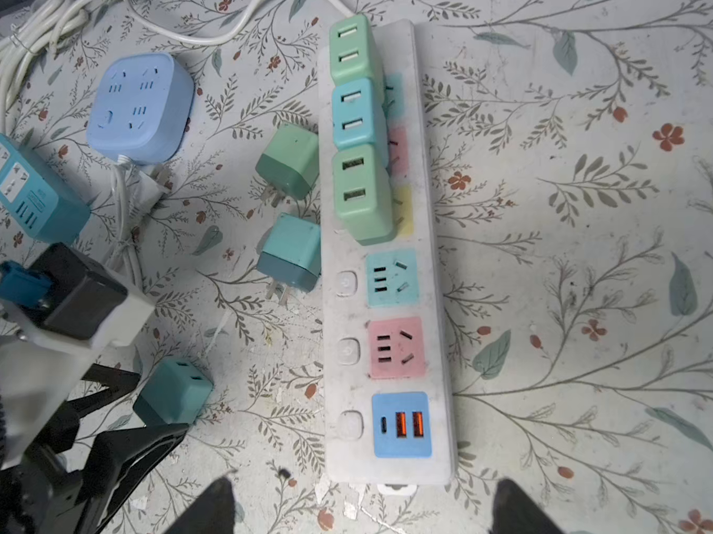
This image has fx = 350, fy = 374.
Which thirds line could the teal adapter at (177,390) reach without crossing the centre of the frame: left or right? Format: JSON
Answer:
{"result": "left"}
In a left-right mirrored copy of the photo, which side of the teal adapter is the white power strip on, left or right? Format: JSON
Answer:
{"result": "left"}
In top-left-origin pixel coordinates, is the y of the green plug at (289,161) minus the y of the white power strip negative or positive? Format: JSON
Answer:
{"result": "negative"}
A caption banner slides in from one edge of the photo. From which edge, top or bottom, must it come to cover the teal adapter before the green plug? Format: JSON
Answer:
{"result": "bottom"}
